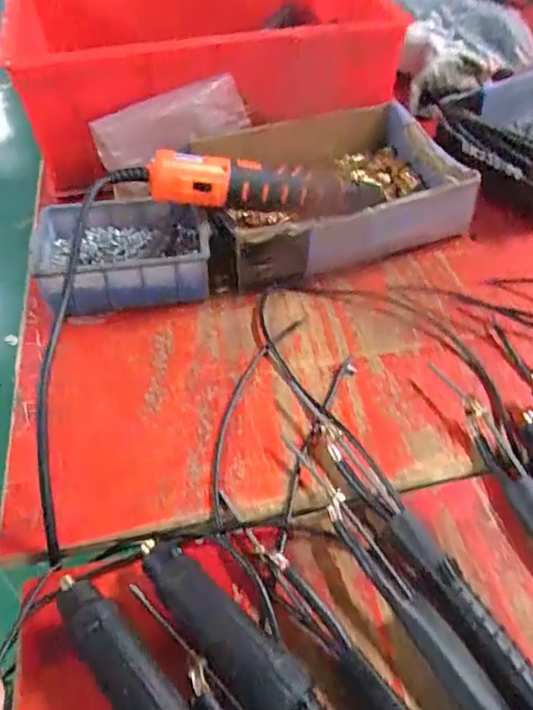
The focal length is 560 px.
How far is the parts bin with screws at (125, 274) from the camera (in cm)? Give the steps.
Opposite edges: (29, 264), (210, 247)
Physical size ≈ 16.3 cm
Size in the image = sqrt((210 - 29)^2 + (264 - 247)^2) = 182 px
Distance = focal length * physical size / size in the image = 560 * 16.3 / 182 = 50.2 cm
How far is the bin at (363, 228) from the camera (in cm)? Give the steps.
Opposite edges: (213, 236), (480, 177)
Physical size ≈ 26.8 cm
Size in the image = sqrt((480 - 213)^2 + (236 - 177)^2) = 273 px
Distance = focal length * physical size / size in the image = 560 * 26.8 / 273 = 55.0 cm
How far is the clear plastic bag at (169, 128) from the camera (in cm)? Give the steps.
Opposite edges: (96, 150), (241, 98)
Physical size ≈ 15.5 cm
Size in the image = sqrt((241 - 96)^2 + (150 - 98)^2) = 154 px
Distance = focal length * physical size / size in the image = 560 * 15.5 / 154 = 56.4 cm
